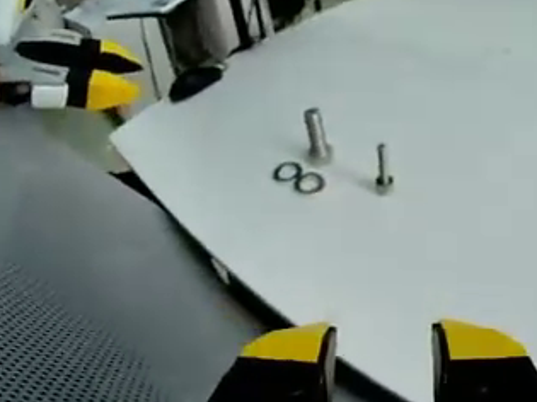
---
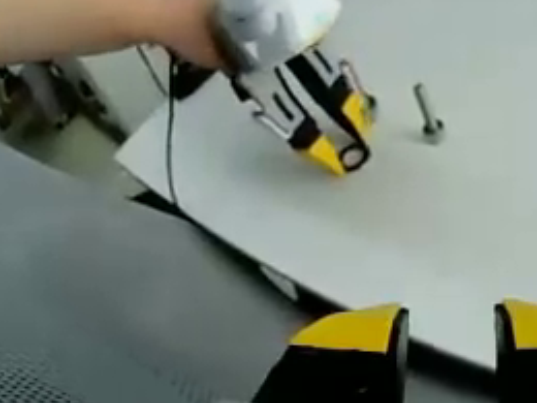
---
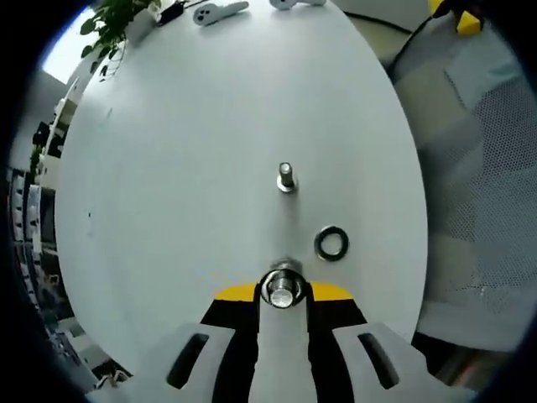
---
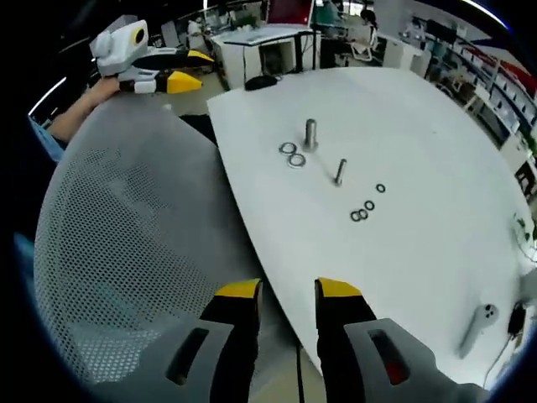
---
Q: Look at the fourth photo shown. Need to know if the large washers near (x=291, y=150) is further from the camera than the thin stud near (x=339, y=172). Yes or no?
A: Yes
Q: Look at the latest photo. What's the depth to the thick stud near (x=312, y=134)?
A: The thick stud near (x=312, y=134) sits about 30.6 cm away.
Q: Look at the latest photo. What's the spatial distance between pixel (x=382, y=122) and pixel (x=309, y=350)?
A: I get 51.6 cm.
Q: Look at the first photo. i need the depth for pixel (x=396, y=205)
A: The camera is 34.9 cm from pixel (x=396, y=205).
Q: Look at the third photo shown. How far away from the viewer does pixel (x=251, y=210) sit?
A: Looks like 18.3 cm.
